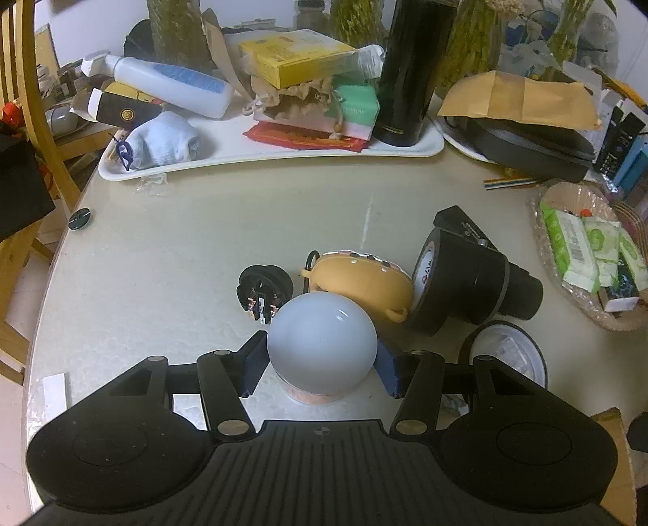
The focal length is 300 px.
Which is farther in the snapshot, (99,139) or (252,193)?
(99,139)

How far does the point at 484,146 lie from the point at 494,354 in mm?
248

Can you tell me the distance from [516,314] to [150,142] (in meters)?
0.379

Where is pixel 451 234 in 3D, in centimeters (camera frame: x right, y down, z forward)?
(8.1, -2.2, 17.6)

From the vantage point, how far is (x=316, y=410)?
6.98 inches

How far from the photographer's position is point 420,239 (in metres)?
0.261

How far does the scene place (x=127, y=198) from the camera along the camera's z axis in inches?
10.56

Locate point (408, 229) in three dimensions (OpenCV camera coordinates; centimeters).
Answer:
(7.9, -3.7, 26.6)

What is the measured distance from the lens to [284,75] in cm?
24.4

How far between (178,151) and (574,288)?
0.425 meters

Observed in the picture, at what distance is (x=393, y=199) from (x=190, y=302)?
209 millimetres

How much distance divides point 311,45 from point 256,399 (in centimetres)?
33.9

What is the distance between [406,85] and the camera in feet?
0.898

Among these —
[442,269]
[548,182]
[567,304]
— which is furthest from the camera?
[548,182]

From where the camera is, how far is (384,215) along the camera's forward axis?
0.898 feet

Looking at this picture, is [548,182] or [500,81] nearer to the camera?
[500,81]

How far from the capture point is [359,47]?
0.326 meters

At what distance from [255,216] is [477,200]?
0.240m

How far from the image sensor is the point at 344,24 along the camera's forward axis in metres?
0.304

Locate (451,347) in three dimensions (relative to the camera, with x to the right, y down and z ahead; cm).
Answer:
(9.7, 5.8, 20.5)

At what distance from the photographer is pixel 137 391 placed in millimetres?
73

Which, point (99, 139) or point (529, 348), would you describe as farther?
point (99, 139)

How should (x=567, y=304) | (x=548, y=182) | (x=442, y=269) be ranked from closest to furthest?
1. (x=442, y=269)
2. (x=567, y=304)
3. (x=548, y=182)
